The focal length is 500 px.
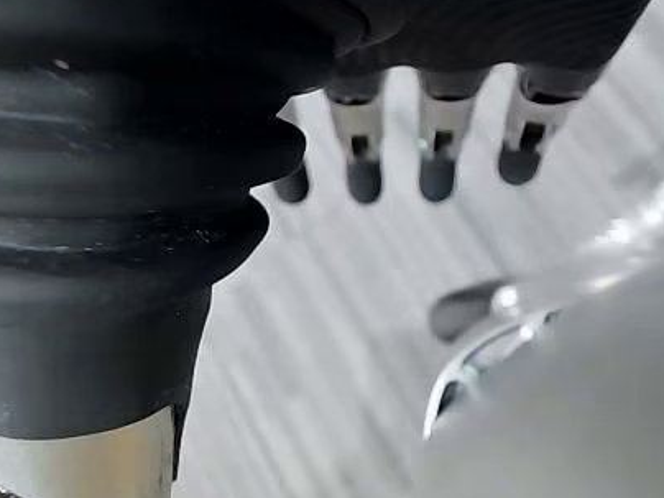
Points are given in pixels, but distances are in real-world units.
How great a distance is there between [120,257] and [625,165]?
1.974 ft

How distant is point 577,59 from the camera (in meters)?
0.12

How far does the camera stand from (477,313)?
0.58 meters

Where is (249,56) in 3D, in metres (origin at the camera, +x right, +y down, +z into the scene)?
(-0.010, -0.024, 0.063)

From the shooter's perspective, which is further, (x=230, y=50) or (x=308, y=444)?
(x=308, y=444)

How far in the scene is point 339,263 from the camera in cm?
65.6

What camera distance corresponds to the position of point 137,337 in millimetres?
62

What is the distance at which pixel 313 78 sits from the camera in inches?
2.99

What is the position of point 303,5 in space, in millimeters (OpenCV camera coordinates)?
(-4, -31, 66)

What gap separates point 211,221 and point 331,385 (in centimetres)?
61.9

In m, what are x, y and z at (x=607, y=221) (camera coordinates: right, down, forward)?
(0.307, -0.031, 0.534)

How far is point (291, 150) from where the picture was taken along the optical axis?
0.08 metres

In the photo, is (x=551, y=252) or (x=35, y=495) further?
(x=551, y=252)

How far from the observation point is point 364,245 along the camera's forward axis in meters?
0.64

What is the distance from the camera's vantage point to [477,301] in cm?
57.8

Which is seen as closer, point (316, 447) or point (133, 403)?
point (133, 403)

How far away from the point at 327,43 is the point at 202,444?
2.574ft

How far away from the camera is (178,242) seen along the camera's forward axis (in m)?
0.06

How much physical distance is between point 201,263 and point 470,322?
1.812 feet

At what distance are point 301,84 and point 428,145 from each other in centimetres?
10.1

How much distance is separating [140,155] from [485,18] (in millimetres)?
73
